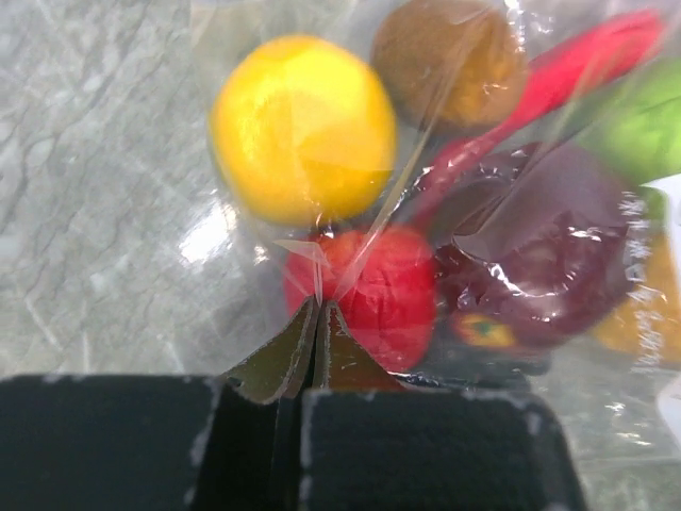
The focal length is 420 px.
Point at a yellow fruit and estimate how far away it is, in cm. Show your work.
Pixel: (303, 130)
Edge pixels: (285, 36), (322, 221)
Size in the image = √((322 - 285)² + (221 - 36)²) = 189 px
Real size ≈ 7.1 cm
Depth = focal length · real size / size in the image = 420 · 7.1 / 189 = 15.8 cm
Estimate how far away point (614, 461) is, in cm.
24.4
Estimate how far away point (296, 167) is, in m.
0.15
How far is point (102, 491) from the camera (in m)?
0.03
